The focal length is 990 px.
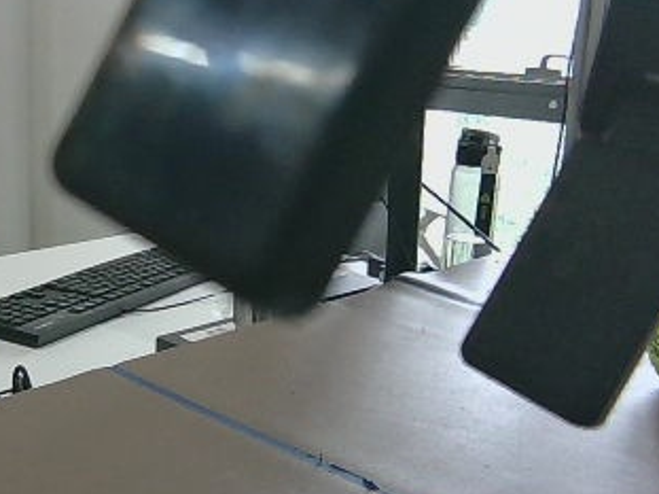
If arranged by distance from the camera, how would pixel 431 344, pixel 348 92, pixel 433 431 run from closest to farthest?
pixel 348 92, pixel 433 431, pixel 431 344

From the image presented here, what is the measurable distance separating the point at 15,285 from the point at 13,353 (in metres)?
0.259

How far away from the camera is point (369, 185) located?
13.8 cm

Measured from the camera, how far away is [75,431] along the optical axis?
2.193 ft

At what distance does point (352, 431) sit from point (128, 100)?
1.912 feet

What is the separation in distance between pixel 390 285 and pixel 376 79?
0.965 metres

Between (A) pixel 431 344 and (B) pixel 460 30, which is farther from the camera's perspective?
(A) pixel 431 344

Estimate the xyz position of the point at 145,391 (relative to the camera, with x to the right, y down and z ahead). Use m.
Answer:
(-0.141, 0.111, 0.746)

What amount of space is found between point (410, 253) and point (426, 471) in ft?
2.137

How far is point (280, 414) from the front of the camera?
725 millimetres

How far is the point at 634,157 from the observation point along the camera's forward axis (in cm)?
19.0

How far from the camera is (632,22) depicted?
177 mm

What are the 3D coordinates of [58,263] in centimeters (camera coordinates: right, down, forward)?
(-39.2, 2.5, 139.7)

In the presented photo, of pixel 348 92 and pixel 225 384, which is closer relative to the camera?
pixel 348 92

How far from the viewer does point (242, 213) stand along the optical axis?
0.136 meters

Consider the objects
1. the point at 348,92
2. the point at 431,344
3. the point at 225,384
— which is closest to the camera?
the point at 348,92

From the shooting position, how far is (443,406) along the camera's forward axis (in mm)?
762

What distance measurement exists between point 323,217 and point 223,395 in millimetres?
634

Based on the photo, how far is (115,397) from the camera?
73.3 cm

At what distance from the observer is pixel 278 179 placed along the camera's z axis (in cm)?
13.5

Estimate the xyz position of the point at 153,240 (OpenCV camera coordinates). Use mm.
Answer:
(-26, -1, 142)

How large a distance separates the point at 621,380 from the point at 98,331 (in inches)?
38.99
